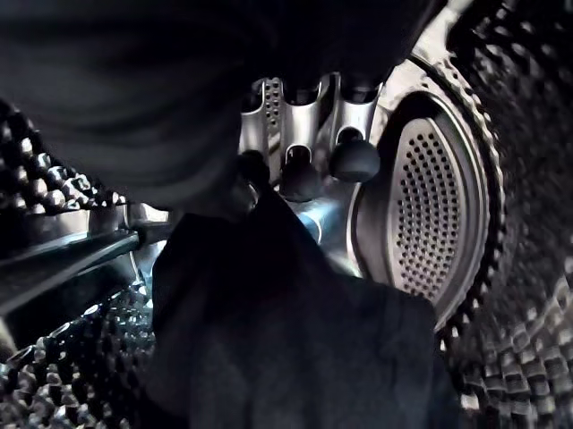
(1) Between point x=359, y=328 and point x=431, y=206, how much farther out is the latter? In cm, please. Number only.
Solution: 32.7
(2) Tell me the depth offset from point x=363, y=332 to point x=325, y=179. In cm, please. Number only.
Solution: 6.7
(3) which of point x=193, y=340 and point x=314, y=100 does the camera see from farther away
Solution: point x=314, y=100
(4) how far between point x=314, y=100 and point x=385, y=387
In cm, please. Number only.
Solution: 9.8
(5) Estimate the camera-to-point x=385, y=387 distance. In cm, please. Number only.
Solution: 6.8
